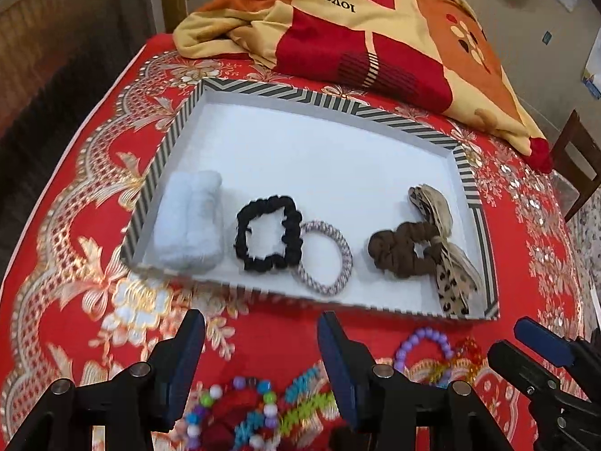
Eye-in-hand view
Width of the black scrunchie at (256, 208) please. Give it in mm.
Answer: 51
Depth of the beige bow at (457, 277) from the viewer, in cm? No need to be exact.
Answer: 19
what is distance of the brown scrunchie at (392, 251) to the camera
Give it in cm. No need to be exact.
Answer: 21
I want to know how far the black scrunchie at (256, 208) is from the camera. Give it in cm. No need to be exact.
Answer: 23
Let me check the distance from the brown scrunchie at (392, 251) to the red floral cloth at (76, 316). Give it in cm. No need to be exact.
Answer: 27
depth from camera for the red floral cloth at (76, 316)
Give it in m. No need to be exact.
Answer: 0.20
